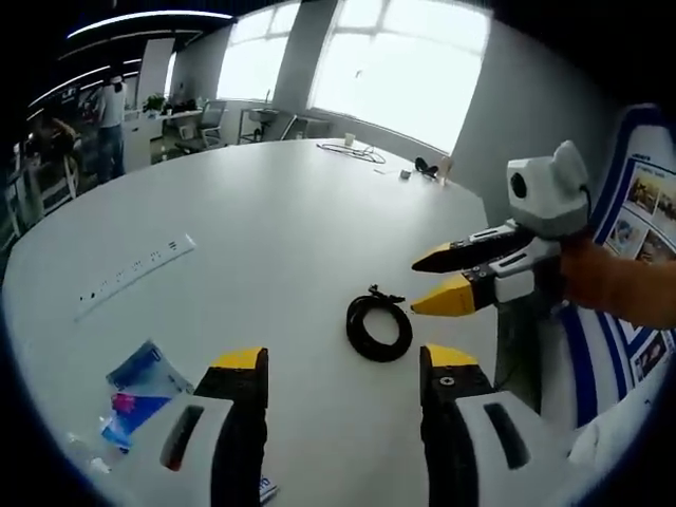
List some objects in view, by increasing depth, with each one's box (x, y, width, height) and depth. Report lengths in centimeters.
1. black cable: [346, 285, 67, 77], 28.2 cm
2. gray office chair: [261, 112, 70, 30], 117.7 cm
3. black cable: [316, 144, 70, 21], 132.1 cm
4. gray office chair: [175, 100, 52, 54], 209.0 cm

